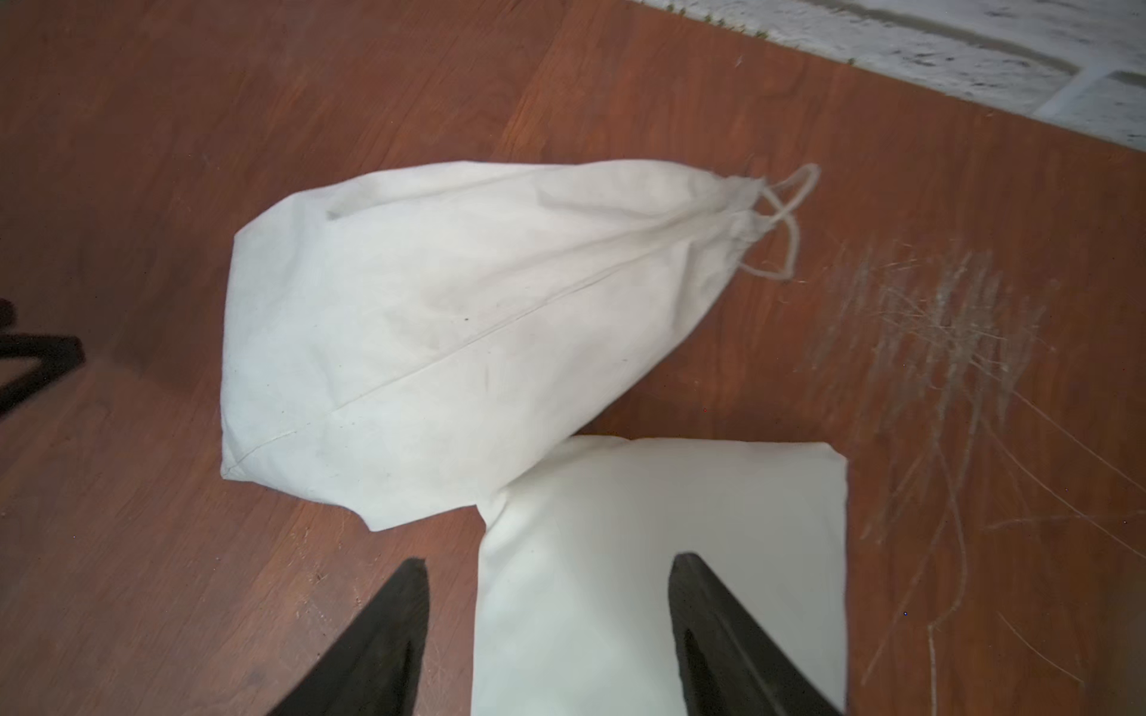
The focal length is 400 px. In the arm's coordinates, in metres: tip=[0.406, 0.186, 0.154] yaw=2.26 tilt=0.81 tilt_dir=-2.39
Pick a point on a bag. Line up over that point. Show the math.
Bag: pixel (451, 304)
Spot straight below the gripper: (565, 551)
Offset right in the image ≈ -0.053 m
Offset up in the image ≈ 0.095 m
Image right, in the arm's axes = (cos(yaw), sin(yaw)) = (cos(2.26), sin(2.26)) = (-0.636, 0.772)
Image up, in the arm's axes = (-sin(yaw), cos(yaw)) = (-0.772, -0.636)
Move = offset right · image right + offset up · image up = -0.053 · (-0.636, 0.772) + 0.095 · (-0.772, -0.636) = (-0.040, -0.101) m
Target = tip + move = (0.406, 0.186) + (-0.040, -0.101) = (0.366, 0.085) m
Distance to move = √((-0.040)² + (-0.101)²) = 0.109 m
Lined up already (within 0.02 m)? 0.109 ≥ 0.02, so no
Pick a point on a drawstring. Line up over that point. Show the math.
Drawstring: pixel (806, 175)
Spot straight below the gripper: (565, 551)
Offset right in the image ≈ 0.164 m
Offset up in the image ≈ 0.219 m
Image right, in the arm's axes = (cos(yaw), sin(yaw)) = (cos(2.26), sin(2.26)) = (-0.636, 0.772)
Image up, in the arm's axes = (-sin(yaw), cos(yaw)) = (-0.772, -0.636)
Move = offset right · image right + offset up · image up = 0.164 · (-0.636, 0.772) + 0.219 · (-0.772, -0.636) = (-0.273, -0.013) m
Target = tip + move = (0.406, 0.186) + (-0.273, -0.013) = (0.133, 0.173) m
Distance to move = √((-0.273)² + (-0.013)²) = 0.273 m
Lined up already (within 0.02 m)? 0.273 ≥ 0.02, so no
